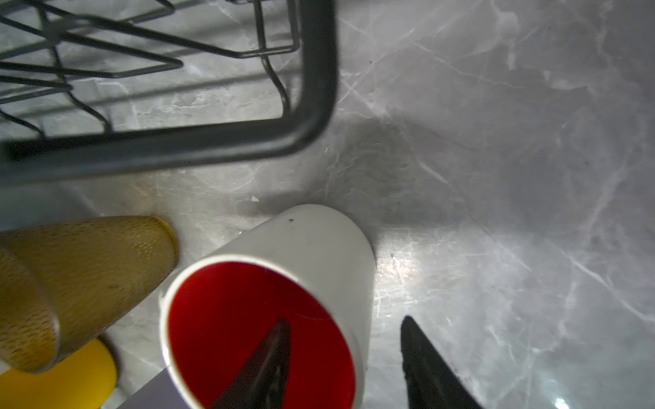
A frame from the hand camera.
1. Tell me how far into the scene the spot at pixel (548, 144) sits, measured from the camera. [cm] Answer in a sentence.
The spot at pixel (548, 144) lies at roughly 12.3 centimeters from the camera.
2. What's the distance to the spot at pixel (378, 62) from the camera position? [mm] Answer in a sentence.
The z-distance from the camera to the spot at pixel (378, 62) is 131 millimeters.
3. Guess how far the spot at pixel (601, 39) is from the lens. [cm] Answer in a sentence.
In camera coordinates, the spot at pixel (601, 39) has a depth of 11.0 centimeters.
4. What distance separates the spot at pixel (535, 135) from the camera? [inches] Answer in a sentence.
From the viewpoint of this photo, the spot at pixel (535, 135) is 4.9 inches away.
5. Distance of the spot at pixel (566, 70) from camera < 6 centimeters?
Nope.
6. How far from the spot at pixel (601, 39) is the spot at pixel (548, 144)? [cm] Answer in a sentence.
Between the spot at pixel (548, 144) and the spot at pixel (601, 39), the distance is 4.8 centimeters.
